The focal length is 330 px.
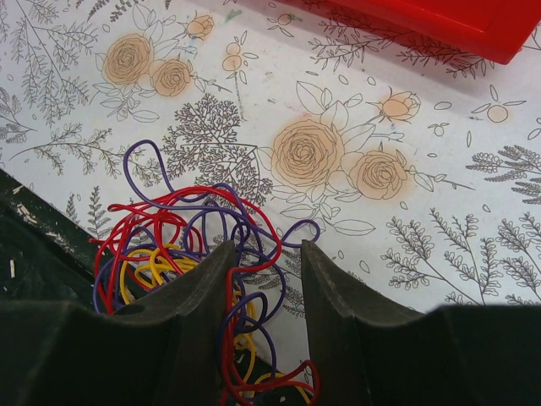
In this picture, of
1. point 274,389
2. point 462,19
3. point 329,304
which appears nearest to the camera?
point 329,304

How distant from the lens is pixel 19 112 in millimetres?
248

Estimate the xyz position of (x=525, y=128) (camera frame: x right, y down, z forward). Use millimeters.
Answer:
(124, -38, 160)

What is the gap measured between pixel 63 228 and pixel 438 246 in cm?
24.3

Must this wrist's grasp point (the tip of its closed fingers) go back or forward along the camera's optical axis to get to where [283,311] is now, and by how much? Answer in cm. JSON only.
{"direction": "forward", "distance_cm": 2.4}

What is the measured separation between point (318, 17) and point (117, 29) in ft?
0.477

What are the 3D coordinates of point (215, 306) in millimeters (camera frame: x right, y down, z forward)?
(-16, 29, 96)

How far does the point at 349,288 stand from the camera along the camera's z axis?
9.0cm

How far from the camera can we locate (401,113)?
0.579ft

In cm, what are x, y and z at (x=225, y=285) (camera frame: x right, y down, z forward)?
(-1.6, 2.7, 11.5)

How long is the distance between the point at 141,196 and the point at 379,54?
16.0 centimetres

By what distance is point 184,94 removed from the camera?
0.213 metres

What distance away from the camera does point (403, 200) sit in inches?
6.62

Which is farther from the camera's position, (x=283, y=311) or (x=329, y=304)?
(x=283, y=311)

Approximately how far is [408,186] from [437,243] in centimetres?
3.1

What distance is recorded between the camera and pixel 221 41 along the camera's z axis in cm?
21.3

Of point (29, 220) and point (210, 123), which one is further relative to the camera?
point (29, 220)

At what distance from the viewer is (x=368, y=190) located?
174 mm

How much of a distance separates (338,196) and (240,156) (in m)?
0.062

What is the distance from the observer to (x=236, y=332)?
0.163 metres

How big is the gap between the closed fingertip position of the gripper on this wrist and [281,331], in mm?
52

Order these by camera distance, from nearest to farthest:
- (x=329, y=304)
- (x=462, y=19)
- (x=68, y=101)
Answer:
(x=329, y=304), (x=462, y=19), (x=68, y=101)

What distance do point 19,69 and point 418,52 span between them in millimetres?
287

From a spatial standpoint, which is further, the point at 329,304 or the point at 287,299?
the point at 287,299

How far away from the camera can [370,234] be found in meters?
0.169

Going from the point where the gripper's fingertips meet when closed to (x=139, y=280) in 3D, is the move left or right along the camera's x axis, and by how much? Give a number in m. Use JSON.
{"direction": "left", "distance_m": 0.075}

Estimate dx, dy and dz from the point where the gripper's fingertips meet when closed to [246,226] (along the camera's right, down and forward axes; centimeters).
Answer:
(-1.2, -0.8, 3.5)
